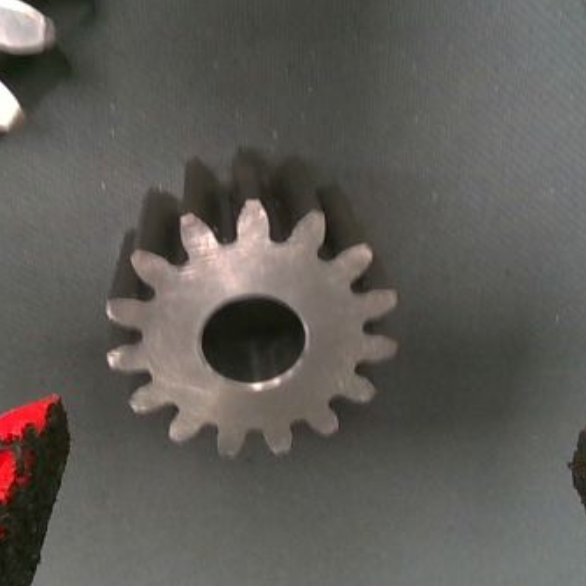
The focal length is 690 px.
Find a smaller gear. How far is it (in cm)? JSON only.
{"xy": [241, 257], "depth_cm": 9.4}
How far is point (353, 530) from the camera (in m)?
0.155
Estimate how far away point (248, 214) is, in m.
0.092
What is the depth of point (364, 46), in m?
0.107
